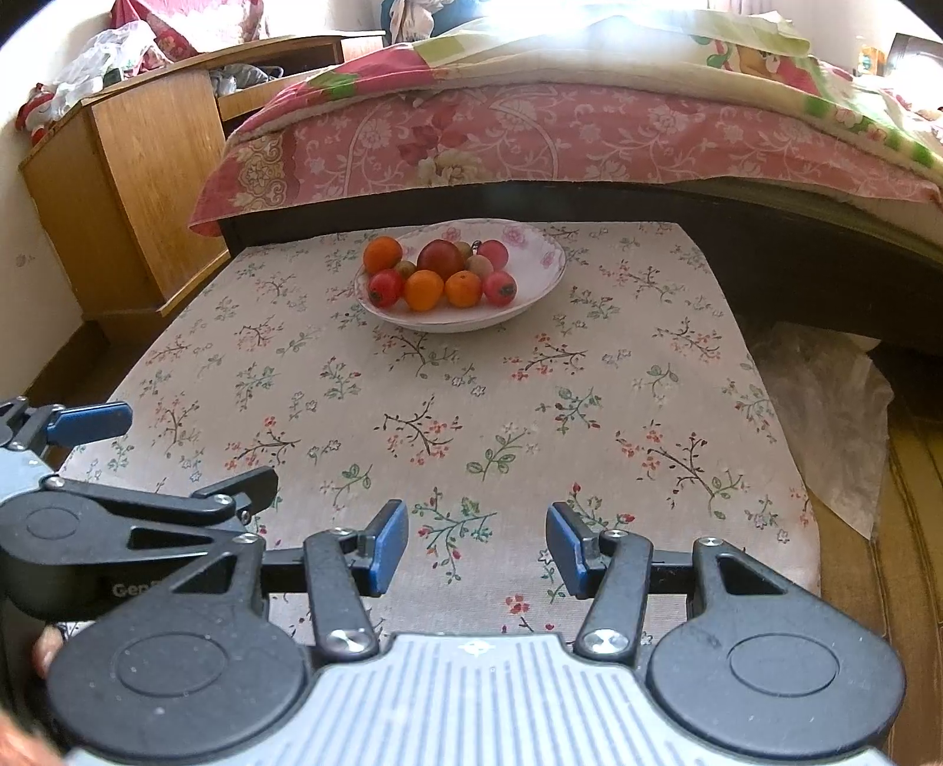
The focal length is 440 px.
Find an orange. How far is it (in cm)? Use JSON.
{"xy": [424, 288], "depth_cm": 34.5}
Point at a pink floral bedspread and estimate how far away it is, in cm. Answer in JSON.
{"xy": [538, 131], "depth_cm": 39.8}
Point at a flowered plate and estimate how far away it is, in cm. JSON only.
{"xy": [535, 259], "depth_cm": 38.4}
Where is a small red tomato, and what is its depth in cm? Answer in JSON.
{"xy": [384, 288], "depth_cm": 33.9}
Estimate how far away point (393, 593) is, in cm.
21.1
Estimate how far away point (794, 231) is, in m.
0.385
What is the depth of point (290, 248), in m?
0.508
